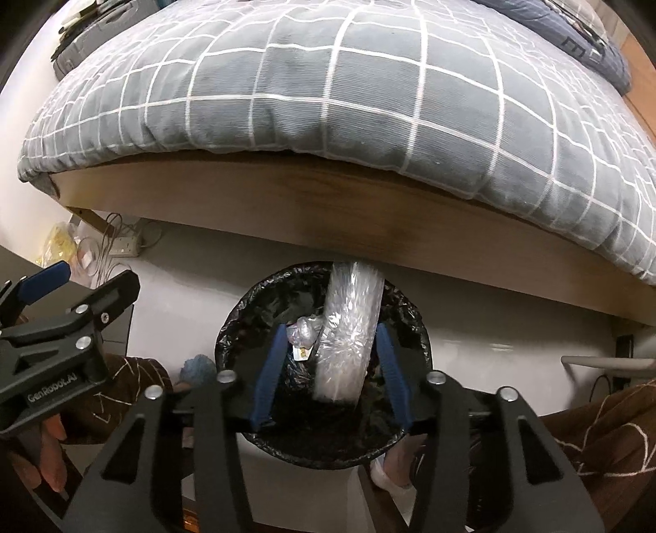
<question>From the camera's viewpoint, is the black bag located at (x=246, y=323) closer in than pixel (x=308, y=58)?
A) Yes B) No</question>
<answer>B</answer>
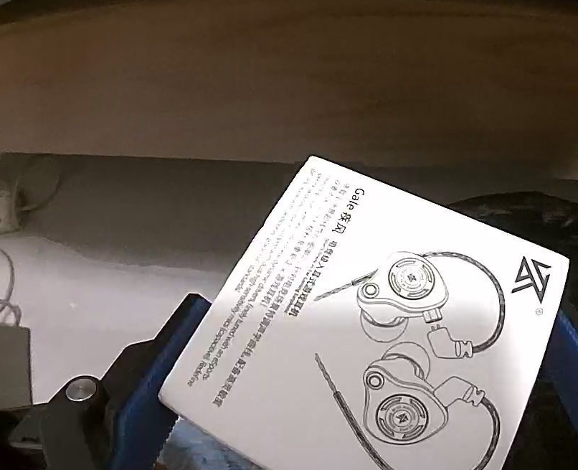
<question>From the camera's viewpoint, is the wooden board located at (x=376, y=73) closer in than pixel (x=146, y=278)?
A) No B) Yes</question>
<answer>B</answer>
